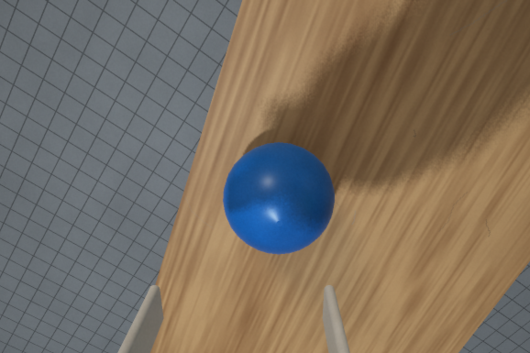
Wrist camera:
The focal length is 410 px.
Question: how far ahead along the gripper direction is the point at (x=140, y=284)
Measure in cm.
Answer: Roughly 11.8 cm ahead of the tips.

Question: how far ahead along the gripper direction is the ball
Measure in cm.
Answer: Roughly 5.8 cm ahead of the tips.

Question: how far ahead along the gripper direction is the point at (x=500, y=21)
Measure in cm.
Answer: Roughly 10.9 cm ahead of the tips.

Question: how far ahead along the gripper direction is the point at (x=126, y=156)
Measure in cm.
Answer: Roughly 11.4 cm ahead of the tips.

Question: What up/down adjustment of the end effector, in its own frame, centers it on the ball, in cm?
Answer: That's 1.5 cm up, gripper frame.

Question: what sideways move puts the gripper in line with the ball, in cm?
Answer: From here, 1.3 cm right.

